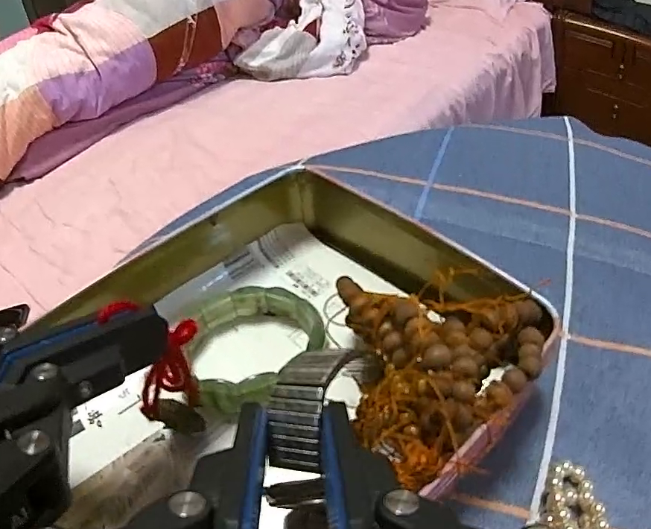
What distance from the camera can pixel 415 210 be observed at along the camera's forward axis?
0.262m

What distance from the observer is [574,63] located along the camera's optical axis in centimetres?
129.0

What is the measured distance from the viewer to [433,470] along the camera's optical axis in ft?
0.365

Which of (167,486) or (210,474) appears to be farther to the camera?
(167,486)

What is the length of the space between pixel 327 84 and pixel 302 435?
0.817 m

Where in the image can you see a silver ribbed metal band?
(297, 405)

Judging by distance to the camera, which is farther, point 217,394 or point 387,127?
point 387,127

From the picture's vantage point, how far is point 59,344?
107 millimetres

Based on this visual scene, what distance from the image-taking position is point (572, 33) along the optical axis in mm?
1232

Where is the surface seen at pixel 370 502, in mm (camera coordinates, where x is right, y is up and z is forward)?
(9, -45, 78)

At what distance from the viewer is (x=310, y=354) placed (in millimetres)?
126

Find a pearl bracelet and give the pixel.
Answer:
[577,500]

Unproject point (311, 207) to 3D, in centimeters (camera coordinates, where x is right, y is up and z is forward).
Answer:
(-0.7, 3.0, 23.9)

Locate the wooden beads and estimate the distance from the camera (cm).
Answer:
(442, 358), 12.7 cm

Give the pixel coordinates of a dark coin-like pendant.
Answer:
(182, 418)

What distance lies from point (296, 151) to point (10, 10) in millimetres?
3318

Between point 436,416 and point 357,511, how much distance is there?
0.167 feet

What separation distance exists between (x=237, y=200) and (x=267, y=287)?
46mm

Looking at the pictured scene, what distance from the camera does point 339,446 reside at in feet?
0.310

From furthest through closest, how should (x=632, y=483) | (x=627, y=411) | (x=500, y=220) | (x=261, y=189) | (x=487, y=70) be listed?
(x=487, y=70) > (x=500, y=220) > (x=261, y=189) > (x=627, y=411) > (x=632, y=483)

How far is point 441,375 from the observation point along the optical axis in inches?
4.93
